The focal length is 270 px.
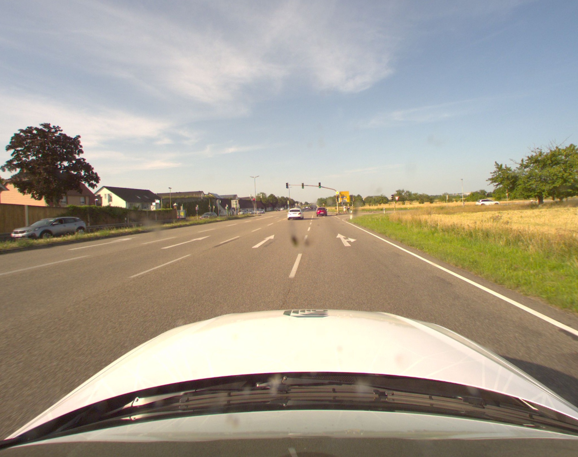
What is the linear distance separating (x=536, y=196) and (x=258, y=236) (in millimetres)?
37464

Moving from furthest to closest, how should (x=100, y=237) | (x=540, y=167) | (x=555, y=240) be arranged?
(x=540, y=167) → (x=100, y=237) → (x=555, y=240)

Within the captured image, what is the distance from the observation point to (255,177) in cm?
5784

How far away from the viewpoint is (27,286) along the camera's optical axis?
6.11m

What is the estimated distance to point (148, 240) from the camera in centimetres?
1434

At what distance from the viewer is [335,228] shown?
59.6 ft

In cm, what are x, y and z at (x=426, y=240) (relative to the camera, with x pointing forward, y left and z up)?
(1037, -538, -45)

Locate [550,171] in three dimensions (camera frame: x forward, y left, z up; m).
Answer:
(26.65, -27.38, 5.86)

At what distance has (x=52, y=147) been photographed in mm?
29547

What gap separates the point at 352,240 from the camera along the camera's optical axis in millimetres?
11686

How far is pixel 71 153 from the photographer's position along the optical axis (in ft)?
105

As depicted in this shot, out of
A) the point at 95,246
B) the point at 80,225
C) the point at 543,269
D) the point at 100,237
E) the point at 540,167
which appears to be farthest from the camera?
the point at 540,167

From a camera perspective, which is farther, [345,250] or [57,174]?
[57,174]

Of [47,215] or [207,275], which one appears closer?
[207,275]

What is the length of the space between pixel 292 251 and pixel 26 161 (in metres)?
37.0

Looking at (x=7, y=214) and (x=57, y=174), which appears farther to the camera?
(x=57, y=174)

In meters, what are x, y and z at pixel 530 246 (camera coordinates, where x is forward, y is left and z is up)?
(7.45, -6.87, -0.51)

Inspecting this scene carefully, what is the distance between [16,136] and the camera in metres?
29.7

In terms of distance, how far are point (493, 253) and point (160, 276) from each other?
864cm

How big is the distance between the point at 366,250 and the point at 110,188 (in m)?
88.5

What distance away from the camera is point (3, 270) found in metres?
7.85

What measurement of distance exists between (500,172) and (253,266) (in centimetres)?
3782

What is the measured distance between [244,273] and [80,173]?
115 ft
